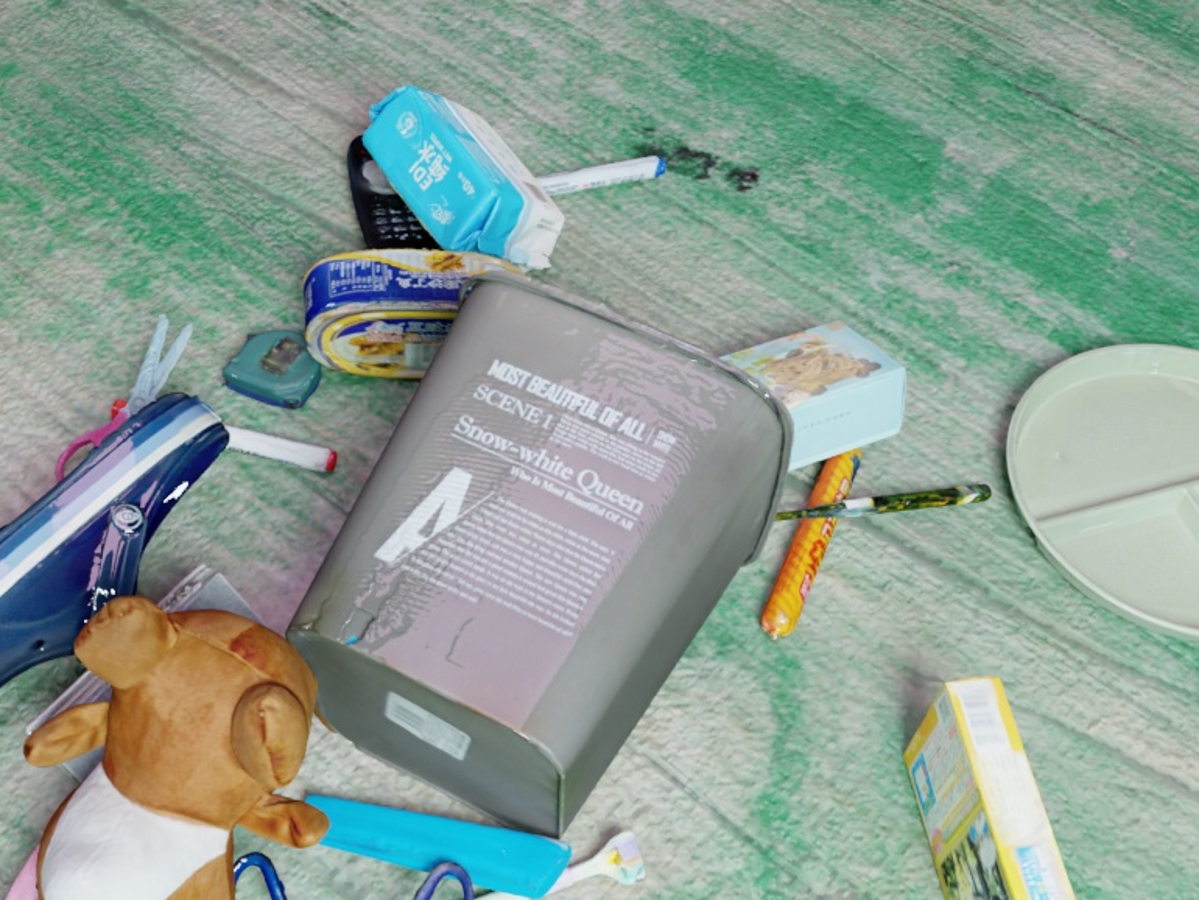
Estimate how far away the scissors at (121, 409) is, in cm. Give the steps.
Edges: (169, 322), (56, 480)
Actual size across the view: about 12.0 cm
Size in the image = sqrt((169 - 56)^2 + (480 - 322)^2) = 194 px
Focal length: about 1430 px
Depth = focal length * actual size / size in the image = 1430 * 12.0 / 194 = 88.5 cm
